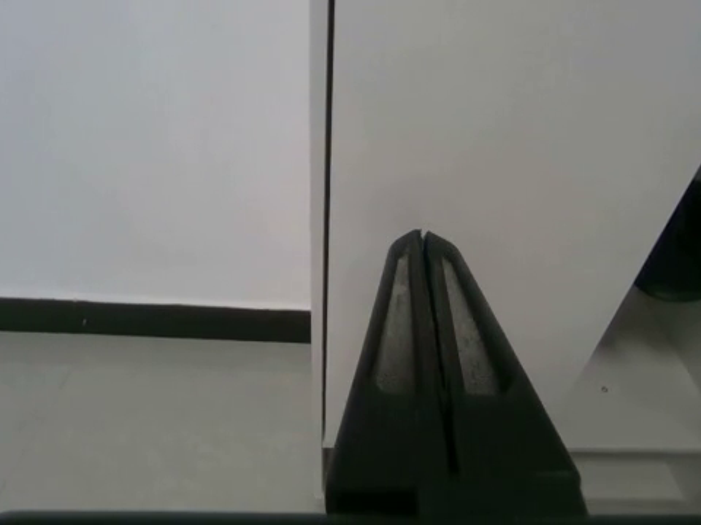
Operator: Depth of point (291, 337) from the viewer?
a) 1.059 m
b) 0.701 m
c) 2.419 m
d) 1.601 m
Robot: b)
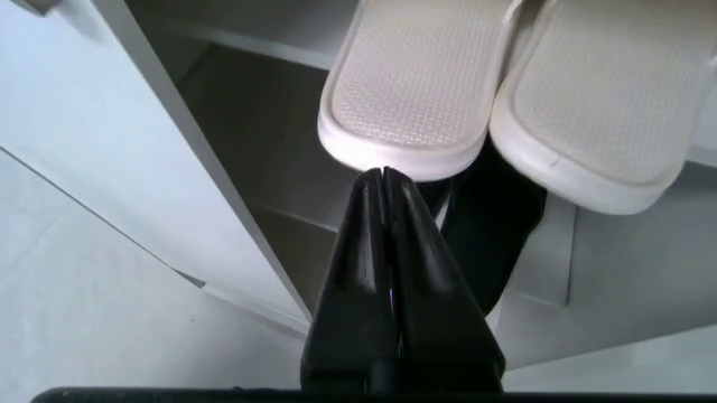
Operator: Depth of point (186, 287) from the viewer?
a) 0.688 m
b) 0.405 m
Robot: a)
